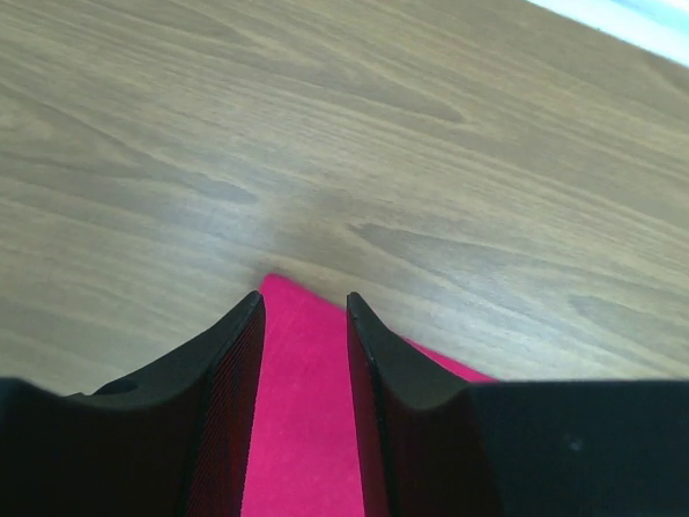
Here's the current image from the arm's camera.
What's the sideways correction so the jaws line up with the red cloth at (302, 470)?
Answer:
left 0.4 cm
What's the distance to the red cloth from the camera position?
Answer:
23.1 cm
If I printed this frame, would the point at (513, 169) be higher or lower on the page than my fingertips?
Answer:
higher
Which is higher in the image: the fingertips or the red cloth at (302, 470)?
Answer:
the fingertips
